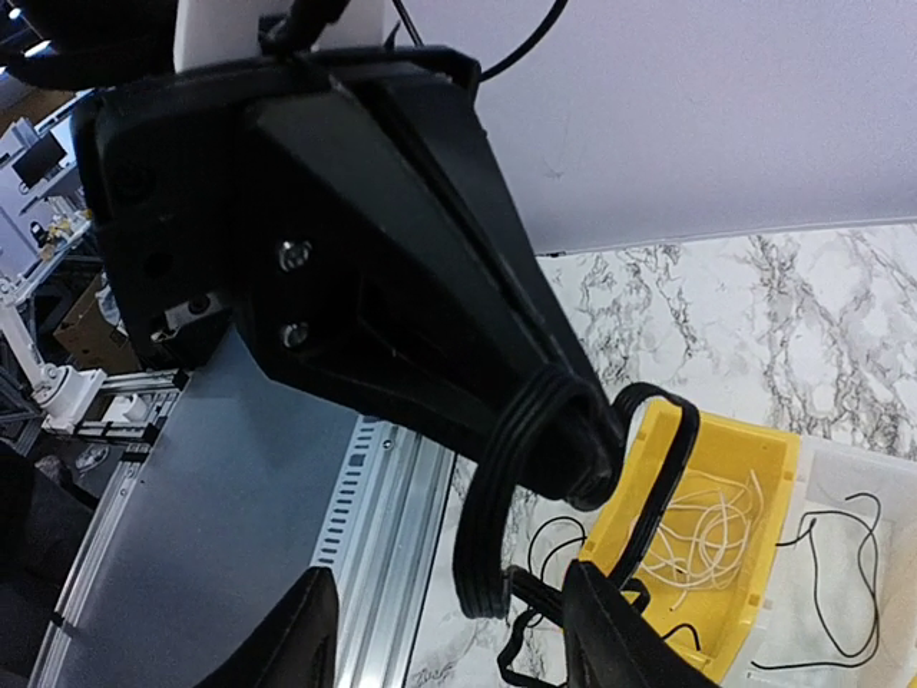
### If you counted objects on each side of the photo's vertical midline, which side's count, right or left, would leave out the yellow bin near <731, 450>?
left

### If someone blew on the translucent white bin near <836, 472> from the side facing the middle of the photo, which way would it drift in the image, left or right?
right

### Which half of the photo would a careless crop have to discard to lose the part of the translucent white bin near <836, 472>, right or left?
right

